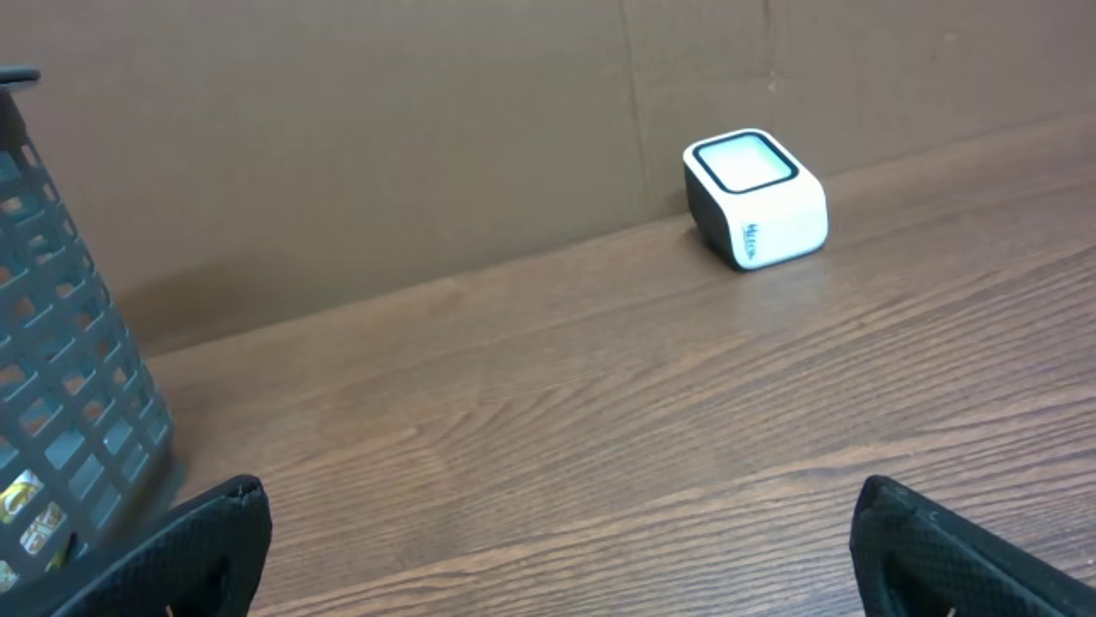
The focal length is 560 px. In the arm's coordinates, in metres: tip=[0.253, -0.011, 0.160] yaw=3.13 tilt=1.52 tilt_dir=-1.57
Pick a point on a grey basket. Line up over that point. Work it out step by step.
Grey basket: pixel (86, 419)
Spot straight below the gripper: below the picture
Offset right in the picture ≈ -0.293 m
Offset up in the picture ≈ 0.180 m
Picture right, in the arm's axes = (cos(yaw), sin(yaw)) = (cos(3.13), sin(3.13)) = (-1.000, 0.012)
Picture up, in the arm's axes = (-sin(yaw), cos(yaw)) = (-0.012, -1.000)
Move = offset right × picture right + offset up × picture up = -0.293 × (-1.000, 0.012) + 0.180 × (-0.012, -1.000) = (0.291, -0.184) m
Target = tip + move = (0.253, -0.011) + (0.291, -0.184) = (0.544, -0.195) m
Distance to move = √(0.291² + (-0.184)²) = 0.344 m
Lined up already (within 0.02 m)? 0.344 ≥ 0.02, so no
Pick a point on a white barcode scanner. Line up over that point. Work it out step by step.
White barcode scanner: pixel (756, 191)
Spot straight below the gripper: below the picture
Offset right in the picture ≈ 0.156 m
Offset up in the picture ≈ 0.401 m
Picture right, in the arm's axes = (cos(yaw), sin(yaw)) = (cos(3.13), sin(3.13)) = (-1.000, 0.012)
Picture up, in the arm's axes = (-sin(yaw), cos(yaw)) = (-0.012, -1.000)
Move = offset right × picture right + offset up × picture up = 0.156 × (-1.000, 0.012) + 0.401 × (-0.012, -1.000) = (-0.161, -0.399) m
Target = tip + move = (0.253, -0.011) + (-0.161, -0.399) = (0.092, -0.410) m
Distance to move = √((-0.161)² + (-0.399)²) = 0.430 m
Lined up already (within 0.02 m)? 0.430 ≥ 0.02, so no
